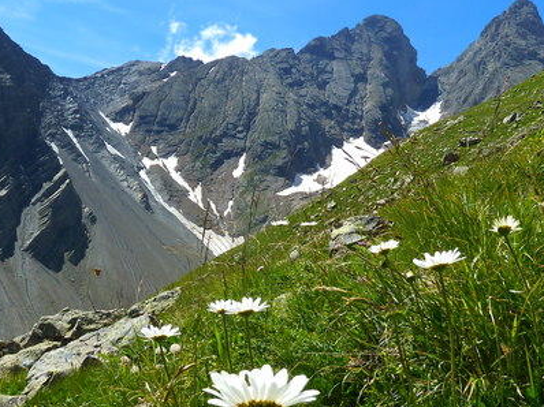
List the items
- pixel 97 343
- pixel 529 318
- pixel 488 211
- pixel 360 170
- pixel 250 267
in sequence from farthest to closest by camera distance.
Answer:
pixel 97 343 > pixel 250 267 > pixel 360 170 > pixel 488 211 > pixel 529 318

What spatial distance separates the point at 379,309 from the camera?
378 cm

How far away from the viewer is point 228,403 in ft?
5.09

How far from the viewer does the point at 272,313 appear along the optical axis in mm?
5555

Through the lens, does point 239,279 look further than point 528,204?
Yes

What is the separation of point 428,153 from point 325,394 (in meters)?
32.7

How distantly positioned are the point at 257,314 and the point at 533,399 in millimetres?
3152

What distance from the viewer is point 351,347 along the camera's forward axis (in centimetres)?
394

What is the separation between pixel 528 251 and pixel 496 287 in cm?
64

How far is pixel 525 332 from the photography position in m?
3.01

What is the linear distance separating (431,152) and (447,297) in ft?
111

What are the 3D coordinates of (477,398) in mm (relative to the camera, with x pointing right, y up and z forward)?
(984, -934, 2868)

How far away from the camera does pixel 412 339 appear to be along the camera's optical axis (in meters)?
3.42

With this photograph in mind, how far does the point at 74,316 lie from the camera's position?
1972 cm

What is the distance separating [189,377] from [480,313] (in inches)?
84.7

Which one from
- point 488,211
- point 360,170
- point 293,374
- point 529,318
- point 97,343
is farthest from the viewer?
point 97,343

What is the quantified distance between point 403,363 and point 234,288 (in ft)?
14.4

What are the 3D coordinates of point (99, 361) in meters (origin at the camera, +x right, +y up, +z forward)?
(-2.30, -2.10, 7.88)

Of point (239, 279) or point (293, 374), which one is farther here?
point (239, 279)

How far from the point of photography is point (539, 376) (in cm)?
292

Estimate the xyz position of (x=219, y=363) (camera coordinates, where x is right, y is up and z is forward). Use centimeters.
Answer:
(-39, -118, 436)

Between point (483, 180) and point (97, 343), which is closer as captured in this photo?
point (483, 180)

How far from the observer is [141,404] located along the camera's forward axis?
470cm
